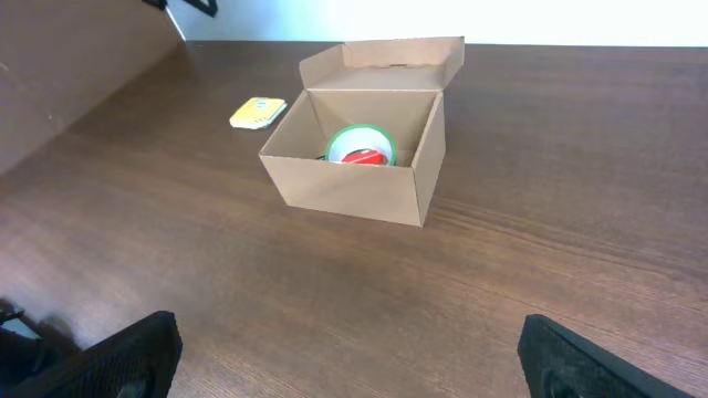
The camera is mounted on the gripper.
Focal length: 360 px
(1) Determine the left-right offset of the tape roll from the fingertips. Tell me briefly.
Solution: It comes to 0.6 centimeters to the right.
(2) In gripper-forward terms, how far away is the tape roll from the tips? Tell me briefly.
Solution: Still 38.7 centimeters.
